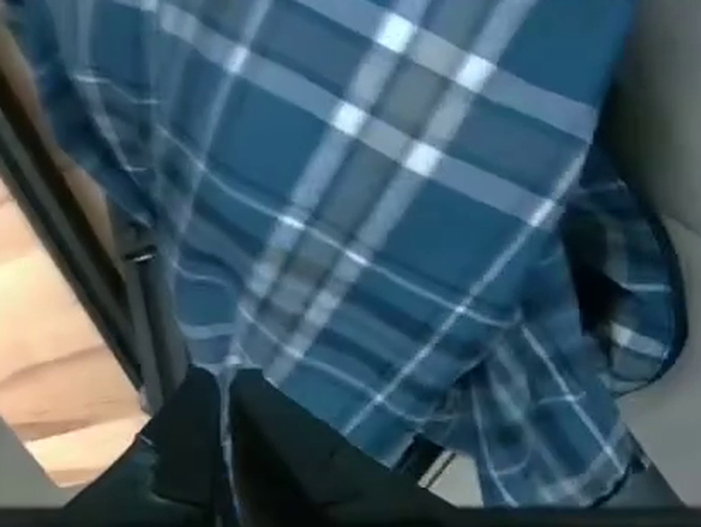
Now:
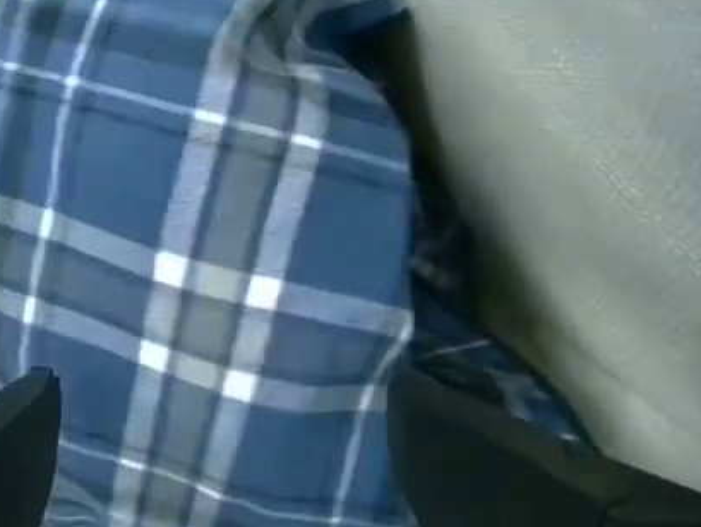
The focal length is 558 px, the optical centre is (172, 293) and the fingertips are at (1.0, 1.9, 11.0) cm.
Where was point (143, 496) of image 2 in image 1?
[292, 254]
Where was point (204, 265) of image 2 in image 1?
[428, 35]
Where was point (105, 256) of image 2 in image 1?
[333, 16]
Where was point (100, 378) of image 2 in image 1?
[289, 134]
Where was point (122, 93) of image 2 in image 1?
out of view
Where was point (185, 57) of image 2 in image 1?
out of view
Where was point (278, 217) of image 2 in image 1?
[510, 2]
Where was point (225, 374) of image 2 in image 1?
[412, 146]
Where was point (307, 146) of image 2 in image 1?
out of view
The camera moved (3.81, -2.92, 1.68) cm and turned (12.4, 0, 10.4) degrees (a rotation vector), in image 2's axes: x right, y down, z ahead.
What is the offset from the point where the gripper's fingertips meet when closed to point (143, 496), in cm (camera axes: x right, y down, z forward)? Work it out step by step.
Same point in image 1: (292, 254)
Lens distortion: small
With the camera's turn undone = (292, 254) rotated by (-12.4, 0, -10.4) degrees = (294, 353)
Shift in x = 294 - 143 = 151 px
Pixels from centre = 294 - 172 = 122 px
Depth = (focal length × move right - pixels from centre × move ahead) / shift = (558 × 3.81 - 122 × 1.68) / 151 = (2125.98 - 204.96) / 151 = 1921.02 / 151 = 12.7 cm
Right of the camera = (x - centre x) × depth / focal length = (143 - 172) × 12.7 / 558 = -0.7 cm
Down from the camera = (y - centre y) × depth / focal length = (496 - 293) × 12.7 / 558 = 4.6 cm
From the fingertips = (right, down, depth) - fingertips = (-0.7, 4.6, 12.7) - (1.0, 1.9, 11.0) = (-1.7, 2.7, 1.7) cm
Between the fingers? no
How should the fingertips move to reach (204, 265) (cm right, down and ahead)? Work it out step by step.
Same point in image 1: (428, 35)
Lens distortion: small
With the camera's turn undone = (428, 35) rotated by (-12.4, 0, -10.4) degrees = (372, 132)
Shift in x = 372 - 204 = 168 px
Pixels from centre = 372 - 172 = 200 px
Depth = (focal length × move right - pixels from centre × move ahead) / shift = (558 × 3.81 - 200 × 1.68) / 168 = (2125.98 - 336) / 168 = 1789.98 / 168 = 10.7 cm
Right of the camera = (x - centre x) × depth / focal length = (204 - 172) × 10.7 / 558 = 0.6 cm
Down from the camera = (y - centre y) × depth / focal length = (265 - 293) × 10.7 / 558 = -0.5 cm
From the fingertips = (right, down, depth) - fingertips = (0.6, -0.5, 10.7) - (1.0, 1.9, 11.0) = (-0.4, -2.4, -0.3) cm
Between the fingers? no
